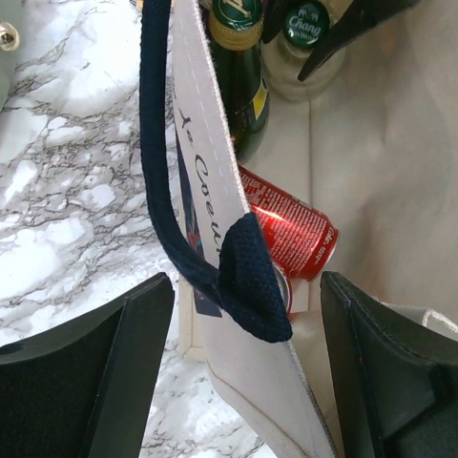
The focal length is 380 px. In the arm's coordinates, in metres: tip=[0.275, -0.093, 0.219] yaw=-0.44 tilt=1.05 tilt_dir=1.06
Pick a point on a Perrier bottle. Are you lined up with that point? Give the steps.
Perrier bottle: at (236, 19)
Spot straight below the gripper: (245, 280)
Error right in the image ≈ -0.004 m
Error up in the image ≈ 0.131 m
Image right, in the arm's axes = (cos(yaw), sin(yaw)) = (cos(-0.44), sin(-0.44)) = (0.905, -0.426)
Image up, in the arm's axes = (-sin(yaw), cos(yaw)) = (0.426, 0.905)
Move = error right × image right + error up × image up = -0.004 × (0.905, -0.426) + 0.131 × (0.426, 0.905) = (0.052, 0.120) m
Goal = tip + move = (0.275, -0.093) + (0.052, 0.120) = (0.327, 0.027) m
Distance to move = √(0.052² + 0.120²) = 0.131 m
Lined up (within 0.02 m)? 0.131 ≥ 0.02, so no
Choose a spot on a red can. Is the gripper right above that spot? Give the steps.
Red can: at (301, 236)
Spot straight below the gripper: (245, 280)
Error right in the image ≈ 0.057 m
Error up in the image ≈ 0.042 m
Image right, in the arm's axes = (cos(yaw), sin(yaw)) = (cos(-0.44), sin(-0.44)) = (0.905, -0.426)
Image up, in the arm's axes = (-sin(yaw), cos(yaw)) = (0.426, 0.905)
Move = error right × image right + error up × image up = 0.057 × (0.905, -0.426) + 0.042 × (0.426, 0.905) = (0.069, 0.014) m
Goal = tip + move = (0.275, -0.093) + (0.069, 0.014) = (0.344, -0.079) m
Distance to move = √(0.069² + 0.014²) = 0.070 m
Lined up (within 0.02 m)? 0.070 ≥ 0.02, so no
